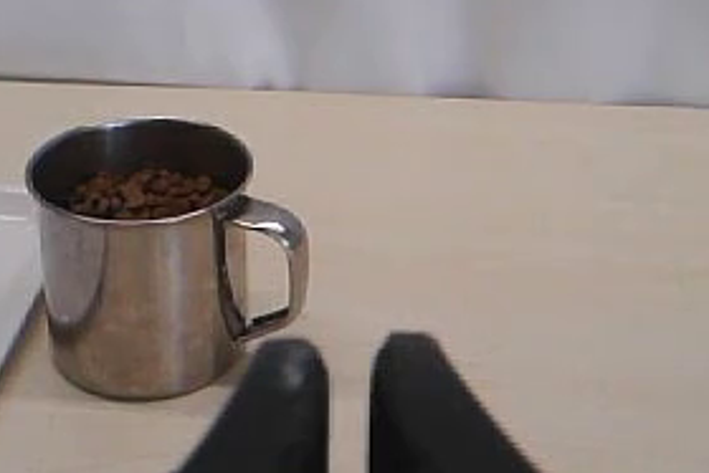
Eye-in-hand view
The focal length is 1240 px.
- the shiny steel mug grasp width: 98 mm
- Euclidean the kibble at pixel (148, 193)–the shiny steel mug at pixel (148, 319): 65 mm
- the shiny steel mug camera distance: 449 mm
